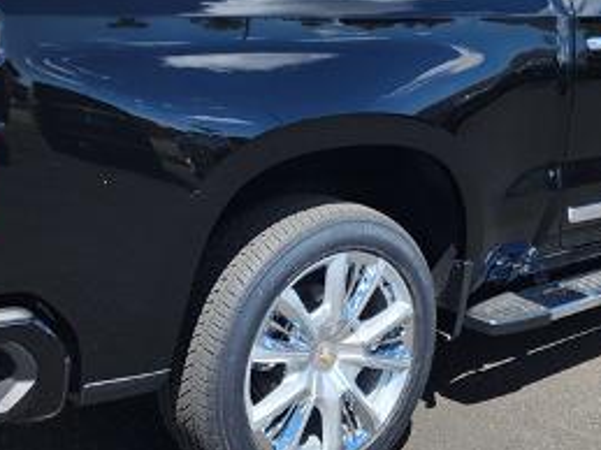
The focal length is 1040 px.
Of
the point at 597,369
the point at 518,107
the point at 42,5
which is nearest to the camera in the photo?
the point at 42,5

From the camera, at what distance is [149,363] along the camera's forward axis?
2.60m

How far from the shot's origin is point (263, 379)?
2911 mm

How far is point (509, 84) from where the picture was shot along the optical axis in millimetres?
3116

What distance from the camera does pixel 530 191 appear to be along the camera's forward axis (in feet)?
10.9

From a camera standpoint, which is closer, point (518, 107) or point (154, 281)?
point (154, 281)

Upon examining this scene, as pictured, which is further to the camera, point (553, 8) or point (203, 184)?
point (553, 8)

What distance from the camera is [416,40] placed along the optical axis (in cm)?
289

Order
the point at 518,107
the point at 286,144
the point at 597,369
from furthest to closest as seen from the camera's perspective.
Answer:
the point at 597,369 → the point at 518,107 → the point at 286,144

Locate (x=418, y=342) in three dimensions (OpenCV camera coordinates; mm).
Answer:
(353, 348, 3118)

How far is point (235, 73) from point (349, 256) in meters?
0.65

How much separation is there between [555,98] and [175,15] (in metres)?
1.40

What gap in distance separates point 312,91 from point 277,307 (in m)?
0.58

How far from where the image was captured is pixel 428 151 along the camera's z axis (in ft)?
9.76

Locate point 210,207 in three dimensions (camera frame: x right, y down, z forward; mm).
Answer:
(-221, -43, 2544)

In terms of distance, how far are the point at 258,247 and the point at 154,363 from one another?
1.29 feet

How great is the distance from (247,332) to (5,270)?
669mm

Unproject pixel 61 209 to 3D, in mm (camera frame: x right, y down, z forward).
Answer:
(-529, -34, 2302)

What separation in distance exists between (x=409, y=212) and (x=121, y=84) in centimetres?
126

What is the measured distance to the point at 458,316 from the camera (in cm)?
332

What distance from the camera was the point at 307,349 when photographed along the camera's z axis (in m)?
2.89

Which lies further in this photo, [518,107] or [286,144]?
[518,107]

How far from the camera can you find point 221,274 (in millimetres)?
2692
